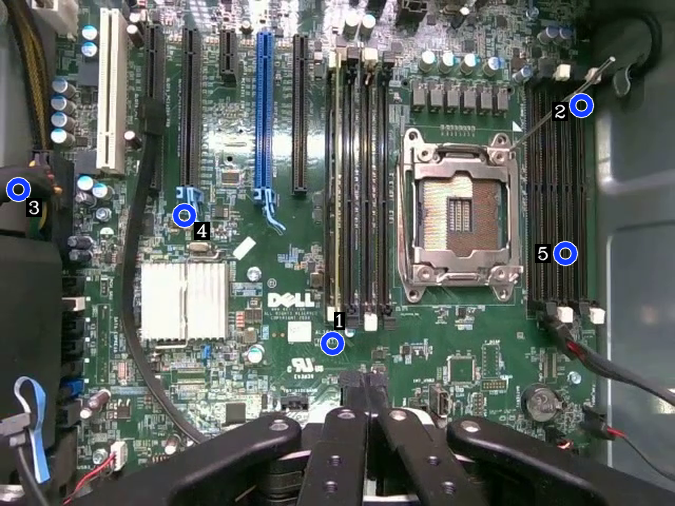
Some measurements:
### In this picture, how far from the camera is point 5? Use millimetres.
254

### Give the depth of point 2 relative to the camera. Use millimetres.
259

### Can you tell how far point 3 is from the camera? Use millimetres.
167

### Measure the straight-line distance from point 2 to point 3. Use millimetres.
306

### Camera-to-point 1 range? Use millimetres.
240

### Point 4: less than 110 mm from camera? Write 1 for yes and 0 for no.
0

